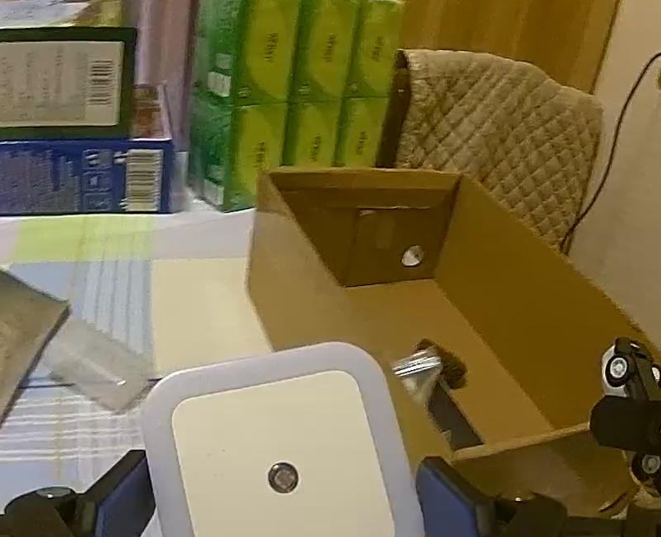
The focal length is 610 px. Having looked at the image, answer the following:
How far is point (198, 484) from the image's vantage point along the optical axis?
0.134 m

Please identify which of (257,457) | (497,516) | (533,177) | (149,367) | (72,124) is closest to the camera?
(497,516)

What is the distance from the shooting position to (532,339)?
523 mm

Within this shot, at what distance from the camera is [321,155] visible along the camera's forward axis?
774 millimetres

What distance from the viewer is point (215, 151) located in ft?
2.269

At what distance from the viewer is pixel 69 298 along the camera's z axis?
52.8cm

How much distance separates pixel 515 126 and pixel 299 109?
408 millimetres

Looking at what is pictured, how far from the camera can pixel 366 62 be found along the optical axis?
2.425 ft

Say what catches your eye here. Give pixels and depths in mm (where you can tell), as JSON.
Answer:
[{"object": "cardboard box", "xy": [517, 281], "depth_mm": 538}, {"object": "clear plastic packet", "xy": [94, 363]}, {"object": "car", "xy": [633, 372], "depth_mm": 213}, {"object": "white square night light", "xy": [284, 481], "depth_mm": 138}]

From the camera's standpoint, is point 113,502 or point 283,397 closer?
point 113,502

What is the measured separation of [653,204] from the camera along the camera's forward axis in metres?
0.918

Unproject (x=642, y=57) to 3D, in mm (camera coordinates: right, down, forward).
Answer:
(533, -366, 909)

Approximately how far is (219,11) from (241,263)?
27.7 cm

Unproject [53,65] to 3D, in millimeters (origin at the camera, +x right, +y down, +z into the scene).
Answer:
(-275, -211, 555)

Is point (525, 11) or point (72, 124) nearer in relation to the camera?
point (72, 124)

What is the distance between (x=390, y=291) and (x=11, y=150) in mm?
430

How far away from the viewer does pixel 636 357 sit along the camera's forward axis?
21.9 centimetres

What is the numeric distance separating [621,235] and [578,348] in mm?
617
